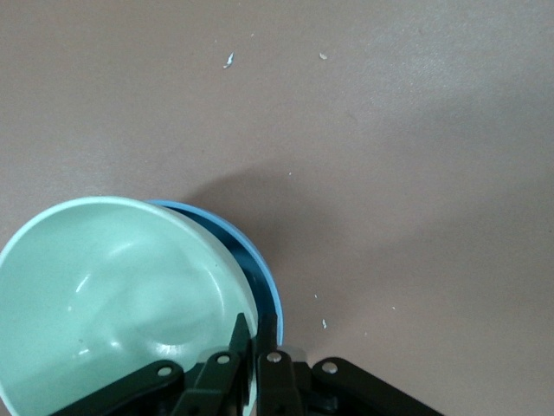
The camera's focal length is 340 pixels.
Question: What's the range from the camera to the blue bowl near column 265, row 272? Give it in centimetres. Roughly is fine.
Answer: That's 19 centimetres.

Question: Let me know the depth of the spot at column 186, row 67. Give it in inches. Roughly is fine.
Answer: 8 inches, roughly.

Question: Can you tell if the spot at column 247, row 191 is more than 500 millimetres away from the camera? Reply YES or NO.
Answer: NO

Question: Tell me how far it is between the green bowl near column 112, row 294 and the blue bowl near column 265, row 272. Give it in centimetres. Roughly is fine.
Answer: It's about 9 centimetres.

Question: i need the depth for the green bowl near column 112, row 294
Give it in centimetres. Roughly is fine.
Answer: It's about 19 centimetres away.

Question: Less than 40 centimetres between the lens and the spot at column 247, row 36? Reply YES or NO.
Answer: YES

